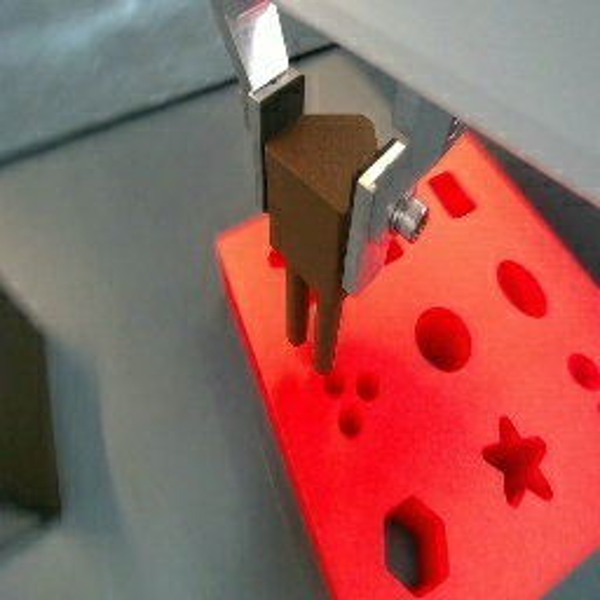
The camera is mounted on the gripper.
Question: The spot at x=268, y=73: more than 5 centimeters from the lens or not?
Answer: yes

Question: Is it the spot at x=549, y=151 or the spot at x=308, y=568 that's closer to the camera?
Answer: the spot at x=549, y=151

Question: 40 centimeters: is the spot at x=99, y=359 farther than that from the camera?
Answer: no

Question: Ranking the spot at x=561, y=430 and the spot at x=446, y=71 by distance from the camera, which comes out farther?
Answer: the spot at x=561, y=430

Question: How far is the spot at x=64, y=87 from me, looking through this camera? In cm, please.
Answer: approx. 37.4 centimeters

